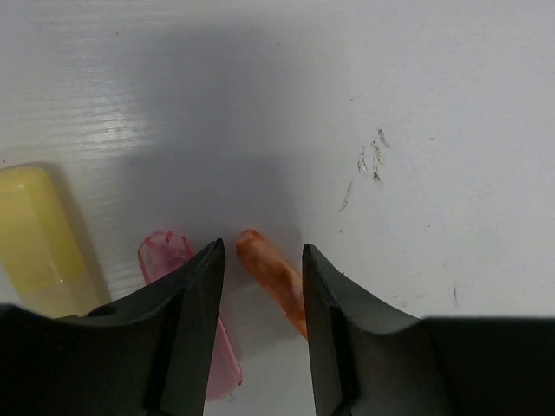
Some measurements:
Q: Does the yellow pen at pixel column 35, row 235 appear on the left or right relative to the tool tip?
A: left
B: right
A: A
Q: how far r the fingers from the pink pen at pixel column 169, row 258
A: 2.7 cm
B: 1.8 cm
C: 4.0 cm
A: C
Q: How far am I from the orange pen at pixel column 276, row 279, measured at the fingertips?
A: 1.5 cm.
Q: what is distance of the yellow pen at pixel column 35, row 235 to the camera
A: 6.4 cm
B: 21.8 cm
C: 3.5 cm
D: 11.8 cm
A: D
